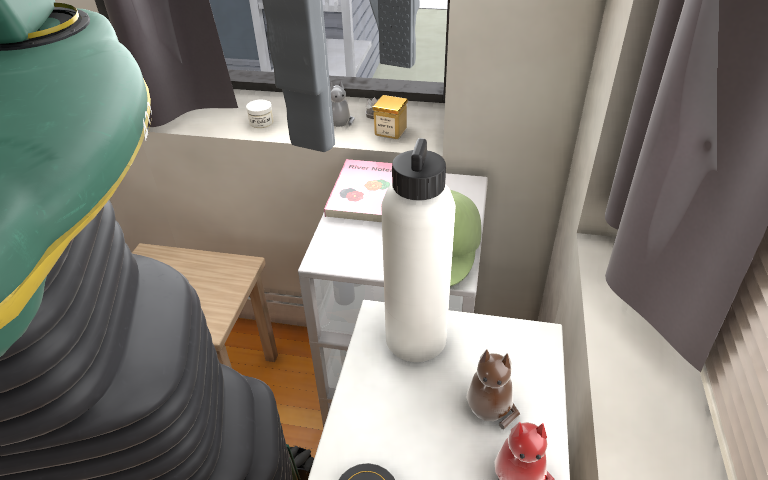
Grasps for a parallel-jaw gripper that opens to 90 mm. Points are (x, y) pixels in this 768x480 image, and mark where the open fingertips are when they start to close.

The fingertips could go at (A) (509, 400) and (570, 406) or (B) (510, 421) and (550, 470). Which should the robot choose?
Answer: B

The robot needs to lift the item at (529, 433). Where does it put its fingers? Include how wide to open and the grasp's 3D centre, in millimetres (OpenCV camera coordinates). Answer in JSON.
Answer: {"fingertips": [[499, 436], [556, 455]], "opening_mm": 61, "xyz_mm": [155, 222, 629]}

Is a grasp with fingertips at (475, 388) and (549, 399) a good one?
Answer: No

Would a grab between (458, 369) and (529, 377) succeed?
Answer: Yes

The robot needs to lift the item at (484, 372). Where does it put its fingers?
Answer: [[468, 368], [519, 378]]

